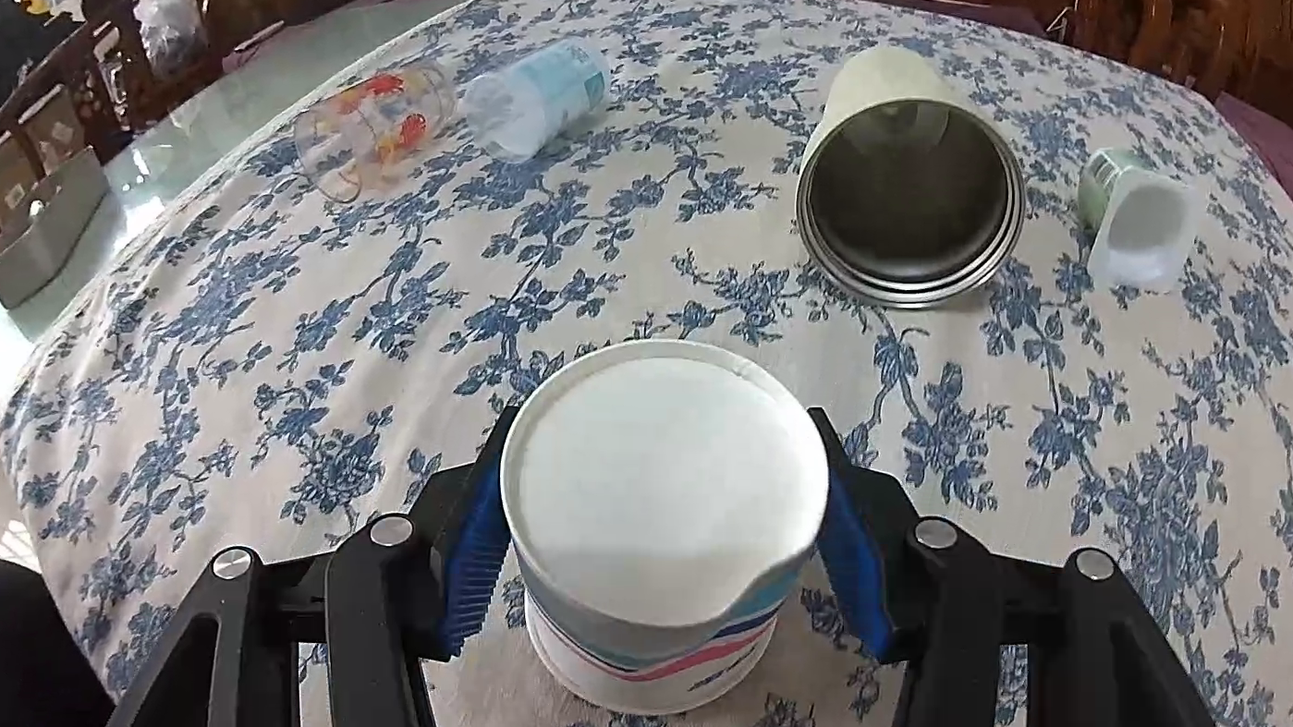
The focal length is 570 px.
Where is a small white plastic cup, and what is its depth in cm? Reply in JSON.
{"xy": [515, 109], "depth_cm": 31.5}
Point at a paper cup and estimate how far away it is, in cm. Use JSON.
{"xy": [664, 476], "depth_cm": 8.5}
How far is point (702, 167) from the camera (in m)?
0.316
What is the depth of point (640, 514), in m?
0.080
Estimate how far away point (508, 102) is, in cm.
31.3
